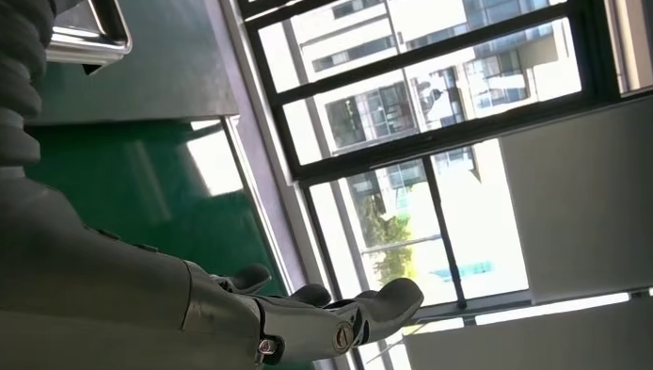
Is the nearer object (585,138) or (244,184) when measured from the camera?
(244,184)

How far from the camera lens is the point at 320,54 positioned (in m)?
1.781

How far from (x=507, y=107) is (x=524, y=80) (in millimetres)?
119

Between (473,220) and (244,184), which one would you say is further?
(473,220)

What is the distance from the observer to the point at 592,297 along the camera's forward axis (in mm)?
1666

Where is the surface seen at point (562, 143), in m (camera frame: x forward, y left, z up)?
(1.573, -0.901, 0.158)

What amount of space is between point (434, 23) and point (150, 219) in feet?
5.015

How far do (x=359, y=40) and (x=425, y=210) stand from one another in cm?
79.4

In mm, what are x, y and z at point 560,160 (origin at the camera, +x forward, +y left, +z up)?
(1584, -900, 94)

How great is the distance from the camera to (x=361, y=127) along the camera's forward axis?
5.953ft

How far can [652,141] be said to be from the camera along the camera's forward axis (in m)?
1.498

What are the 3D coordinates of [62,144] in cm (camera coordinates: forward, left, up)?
(34.5, 23.1, 3.6)

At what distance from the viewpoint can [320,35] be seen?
1.766 meters

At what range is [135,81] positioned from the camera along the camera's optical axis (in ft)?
1.372

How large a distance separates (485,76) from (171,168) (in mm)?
1482

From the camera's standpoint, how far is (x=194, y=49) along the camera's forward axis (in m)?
0.545

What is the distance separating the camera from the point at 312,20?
5.772 feet

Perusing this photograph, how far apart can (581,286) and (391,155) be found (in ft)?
3.042

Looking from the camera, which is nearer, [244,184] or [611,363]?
[244,184]

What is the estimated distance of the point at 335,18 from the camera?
5.695 ft

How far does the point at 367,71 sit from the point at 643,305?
1.450 metres
